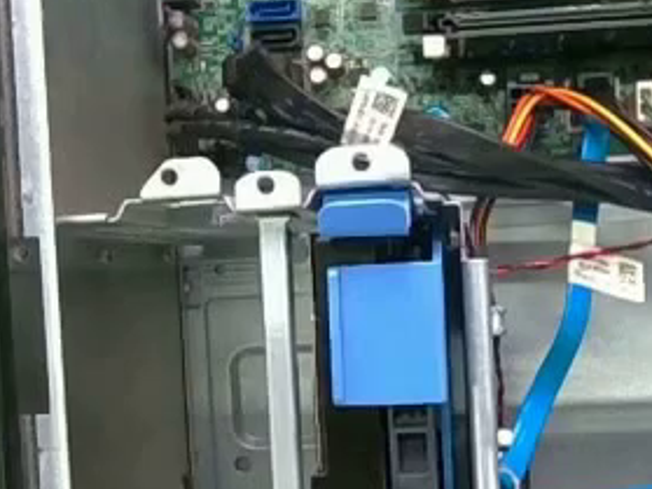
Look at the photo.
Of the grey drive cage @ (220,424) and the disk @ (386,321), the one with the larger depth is the grey drive cage.
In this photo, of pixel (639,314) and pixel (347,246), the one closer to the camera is pixel (347,246).
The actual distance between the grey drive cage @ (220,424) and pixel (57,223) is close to 6.7 in.
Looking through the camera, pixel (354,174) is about 6.7 in away.
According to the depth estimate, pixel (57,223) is 7.0 in from the camera.
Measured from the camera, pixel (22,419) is 6.6 in away.
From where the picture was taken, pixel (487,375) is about 7.1 in away.
